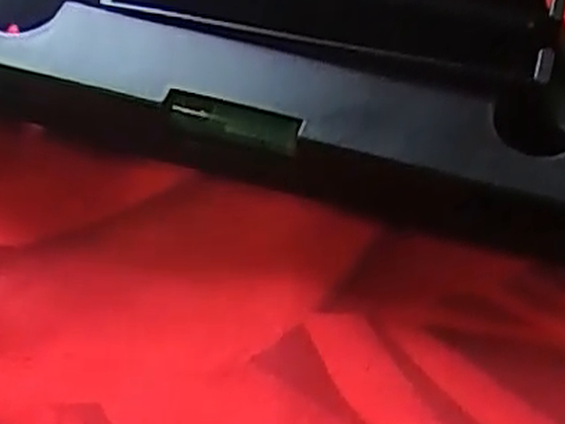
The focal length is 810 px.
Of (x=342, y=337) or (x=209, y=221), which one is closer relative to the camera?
(x=342, y=337)

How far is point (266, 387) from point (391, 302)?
0.121 feet

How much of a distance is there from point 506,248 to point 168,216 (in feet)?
0.29

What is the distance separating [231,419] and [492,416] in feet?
0.19

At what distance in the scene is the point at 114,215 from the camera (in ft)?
0.73

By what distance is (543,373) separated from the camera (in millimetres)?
185

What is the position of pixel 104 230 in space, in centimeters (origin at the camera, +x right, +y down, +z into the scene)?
(-4.9, 0.5, 22.1)

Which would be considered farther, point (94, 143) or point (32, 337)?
point (94, 143)

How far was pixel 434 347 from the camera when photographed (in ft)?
0.63

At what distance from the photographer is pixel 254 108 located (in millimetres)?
205

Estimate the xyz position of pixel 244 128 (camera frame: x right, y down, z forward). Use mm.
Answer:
(-10, -22, 212)

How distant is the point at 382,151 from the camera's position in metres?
0.20

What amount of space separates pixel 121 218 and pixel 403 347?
8.6cm

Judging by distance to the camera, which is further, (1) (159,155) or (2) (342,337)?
(1) (159,155)

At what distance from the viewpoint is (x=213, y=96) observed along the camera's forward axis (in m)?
0.21

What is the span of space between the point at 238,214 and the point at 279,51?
0.147ft

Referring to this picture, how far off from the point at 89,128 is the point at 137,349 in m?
0.07

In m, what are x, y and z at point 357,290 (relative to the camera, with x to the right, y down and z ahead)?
(0.019, 0.019, 0.202)

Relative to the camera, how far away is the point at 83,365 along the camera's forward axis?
19.7cm

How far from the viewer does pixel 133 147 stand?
0.23 metres

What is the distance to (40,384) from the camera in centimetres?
19.4
